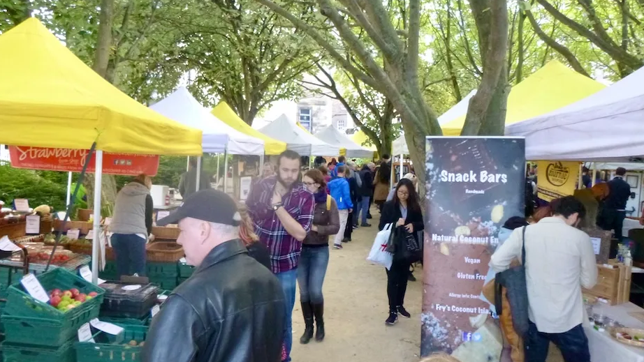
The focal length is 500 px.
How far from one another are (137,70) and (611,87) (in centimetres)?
1467

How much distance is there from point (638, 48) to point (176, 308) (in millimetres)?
11279

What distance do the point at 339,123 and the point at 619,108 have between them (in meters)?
49.2

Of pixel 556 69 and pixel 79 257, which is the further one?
pixel 556 69

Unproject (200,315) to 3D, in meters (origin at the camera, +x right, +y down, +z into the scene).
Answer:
(-0.38, 0.42, 1.55)

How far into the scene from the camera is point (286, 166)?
392 centimetres

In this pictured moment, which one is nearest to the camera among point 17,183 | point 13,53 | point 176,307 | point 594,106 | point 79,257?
point 176,307

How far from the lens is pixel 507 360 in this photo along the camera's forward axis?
13.2 feet

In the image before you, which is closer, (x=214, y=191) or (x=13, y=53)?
(x=214, y=191)

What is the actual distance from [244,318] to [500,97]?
4133 mm

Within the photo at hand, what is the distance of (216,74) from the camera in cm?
1710

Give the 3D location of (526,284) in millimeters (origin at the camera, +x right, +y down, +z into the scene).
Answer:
(1498, 763, 3703)

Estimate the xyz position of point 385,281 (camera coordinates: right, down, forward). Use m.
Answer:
(1.01, 1.62, 8.09)

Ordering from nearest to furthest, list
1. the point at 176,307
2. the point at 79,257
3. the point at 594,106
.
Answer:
the point at 176,307, the point at 594,106, the point at 79,257

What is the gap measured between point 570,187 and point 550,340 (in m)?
3.05

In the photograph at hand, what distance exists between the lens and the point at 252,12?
48.5ft

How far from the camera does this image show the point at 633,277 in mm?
5662

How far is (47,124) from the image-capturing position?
11.9 feet

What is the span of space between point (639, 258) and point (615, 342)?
254 cm

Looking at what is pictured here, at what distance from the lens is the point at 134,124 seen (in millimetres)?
4087

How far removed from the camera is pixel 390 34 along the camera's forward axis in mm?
5274

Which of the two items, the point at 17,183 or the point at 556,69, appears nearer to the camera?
the point at 556,69

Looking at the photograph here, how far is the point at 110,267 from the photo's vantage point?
617 centimetres
